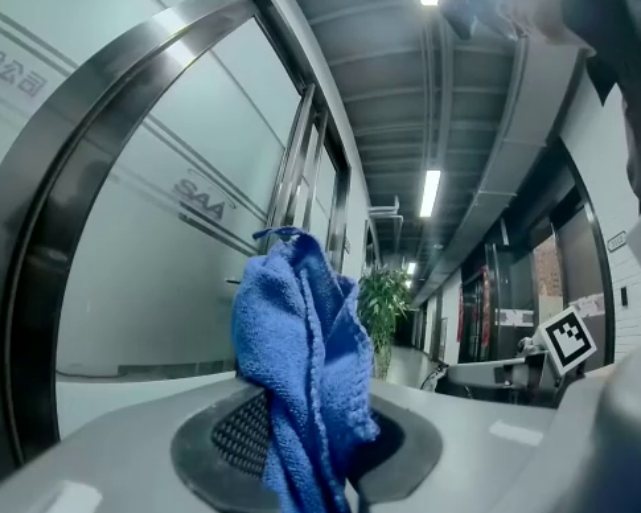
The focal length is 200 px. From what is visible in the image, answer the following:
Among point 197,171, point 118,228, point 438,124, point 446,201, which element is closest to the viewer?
point 118,228

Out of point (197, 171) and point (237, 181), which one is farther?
point (237, 181)

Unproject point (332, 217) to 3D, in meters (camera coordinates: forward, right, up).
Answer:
(1.770, 0.107, 0.347)

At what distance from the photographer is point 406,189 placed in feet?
11.218

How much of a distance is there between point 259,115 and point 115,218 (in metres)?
0.759

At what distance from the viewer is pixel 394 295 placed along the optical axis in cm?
204.4

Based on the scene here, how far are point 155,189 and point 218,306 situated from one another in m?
0.411

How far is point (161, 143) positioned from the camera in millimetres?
407

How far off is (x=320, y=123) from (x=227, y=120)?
3.145 ft

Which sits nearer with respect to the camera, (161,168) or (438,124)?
(161,168)

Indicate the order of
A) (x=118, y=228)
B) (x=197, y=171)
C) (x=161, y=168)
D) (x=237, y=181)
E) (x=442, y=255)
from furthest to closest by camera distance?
(x=442, y=255)
(x=237, y=181)
(x=197, y=171)
(x=161, y=168)
(x=118, y=228)

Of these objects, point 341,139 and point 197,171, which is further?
point 341,139

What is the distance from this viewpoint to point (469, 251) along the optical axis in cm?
437.3

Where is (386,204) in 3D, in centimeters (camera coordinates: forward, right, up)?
(389.3, 131.4, 104.4)

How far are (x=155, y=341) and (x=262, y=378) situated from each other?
0.536 m

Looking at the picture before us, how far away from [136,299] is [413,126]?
10.058 feet

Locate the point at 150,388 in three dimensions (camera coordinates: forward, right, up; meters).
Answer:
(0.349, -0.449, -0.345)

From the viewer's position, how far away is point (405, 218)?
4.228 m

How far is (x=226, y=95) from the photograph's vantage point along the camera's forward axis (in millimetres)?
604

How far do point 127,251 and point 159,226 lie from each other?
10.6 cm

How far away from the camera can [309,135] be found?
1.291 m

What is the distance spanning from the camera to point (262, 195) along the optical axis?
2.737 ft

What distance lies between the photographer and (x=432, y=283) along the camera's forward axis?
5.339 metres
